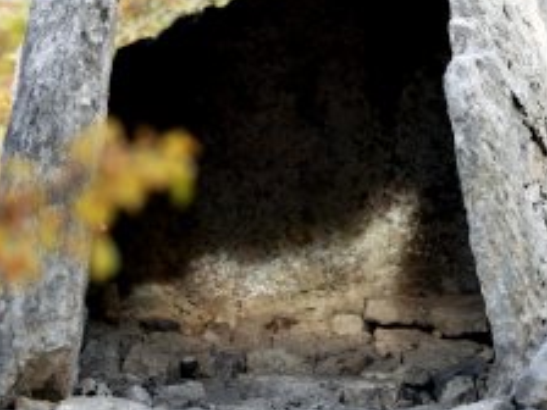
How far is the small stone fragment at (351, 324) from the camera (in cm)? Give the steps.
Endpoints: (330, 325), (366, 325)
True size ≈ 15.9 cm
Size in the image = 366 − 330 = 36 px
Focal length ≈ 1520 px
Distance from the camera = focal length × true size / size in the image = 1520 × 15.9 / 36 = 671.3 cm
